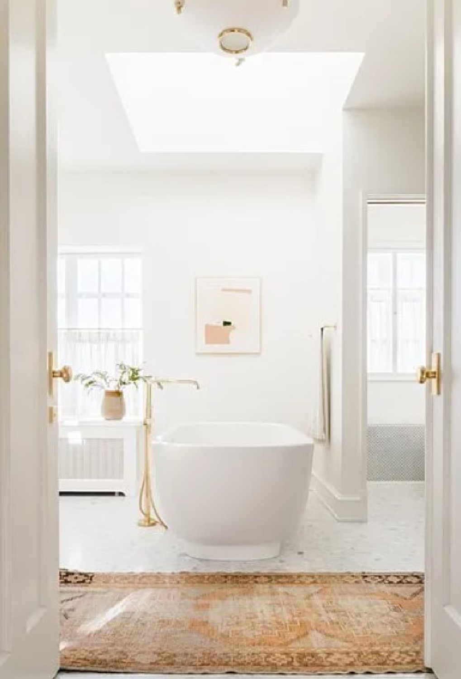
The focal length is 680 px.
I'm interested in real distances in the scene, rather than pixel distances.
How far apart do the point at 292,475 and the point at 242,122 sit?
114 inches

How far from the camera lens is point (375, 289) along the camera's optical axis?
23.0ft

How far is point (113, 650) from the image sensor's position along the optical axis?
2.39m

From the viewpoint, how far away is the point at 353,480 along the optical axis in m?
4.39

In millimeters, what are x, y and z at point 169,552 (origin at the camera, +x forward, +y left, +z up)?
(3699, 333, -1165)

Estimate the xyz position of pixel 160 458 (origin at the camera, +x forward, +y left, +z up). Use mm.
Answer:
(3598, 372, -633)

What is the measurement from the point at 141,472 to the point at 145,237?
6.33 ft

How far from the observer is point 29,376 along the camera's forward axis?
76.0 inches

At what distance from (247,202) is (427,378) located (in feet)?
12.4

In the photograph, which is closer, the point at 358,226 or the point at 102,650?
the point at 102,650

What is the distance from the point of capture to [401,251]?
6.95 metres

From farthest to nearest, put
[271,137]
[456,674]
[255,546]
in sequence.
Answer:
1. [271,137]
2. [255,546]
3. [456,674]

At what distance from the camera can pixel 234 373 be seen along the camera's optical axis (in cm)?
564

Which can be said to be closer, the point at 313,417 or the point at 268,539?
the point at 268,539

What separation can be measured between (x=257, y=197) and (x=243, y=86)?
97cm

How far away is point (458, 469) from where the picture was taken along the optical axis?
6.39 ft

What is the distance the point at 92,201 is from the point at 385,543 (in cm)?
355

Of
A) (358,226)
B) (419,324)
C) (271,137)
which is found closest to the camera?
(358,226)

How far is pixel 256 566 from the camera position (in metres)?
3.44

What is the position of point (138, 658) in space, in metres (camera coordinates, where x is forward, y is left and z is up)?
(2.33, 0.32, -1.10)

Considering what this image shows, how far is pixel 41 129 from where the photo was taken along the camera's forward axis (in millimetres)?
2066

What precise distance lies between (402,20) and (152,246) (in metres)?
2.98

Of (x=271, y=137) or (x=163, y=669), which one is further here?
(x=271, y=137)
